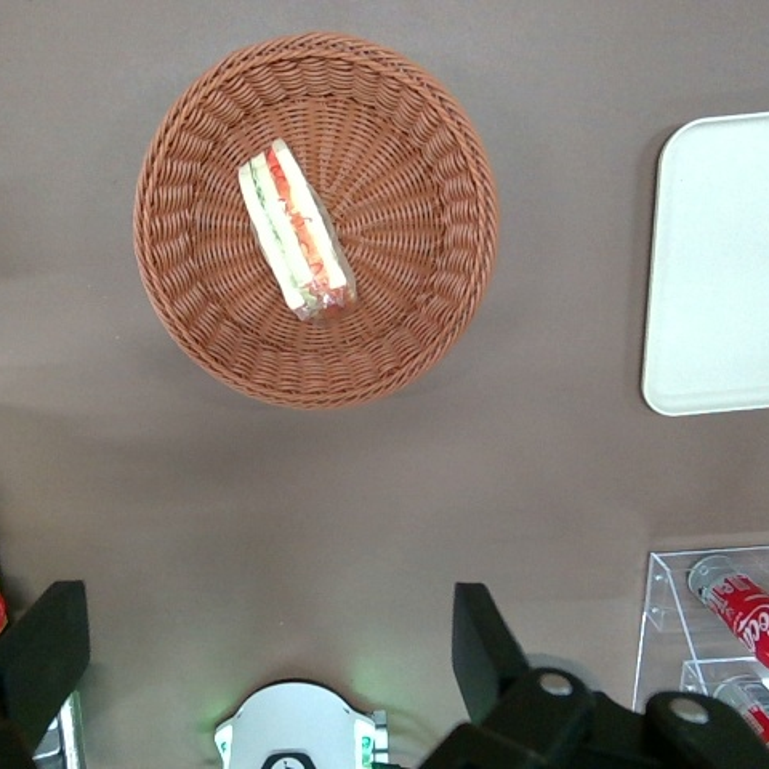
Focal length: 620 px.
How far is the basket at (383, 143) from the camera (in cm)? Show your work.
Actual span: about 29.1 cm
Edge pixels: (315, 34), (315, 407)
Span in pixels = 407 - 34 = 373 px
Distance from the camera = focal length * actual span / span in pixels = 620 * 29.1 / 373 = 48.4 cm
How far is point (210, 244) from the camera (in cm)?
54.3
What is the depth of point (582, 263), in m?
0.559
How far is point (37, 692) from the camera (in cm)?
12.2
